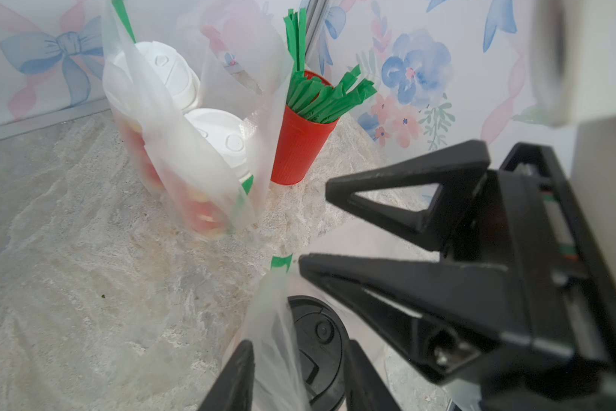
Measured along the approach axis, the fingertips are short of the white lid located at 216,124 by 19.1 centimetres.
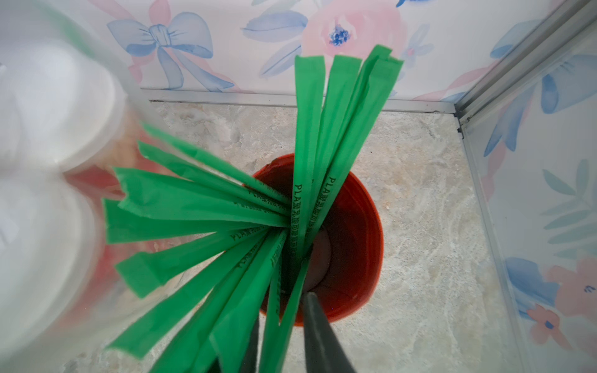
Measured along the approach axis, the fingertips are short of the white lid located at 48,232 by 2.4 centimetres.
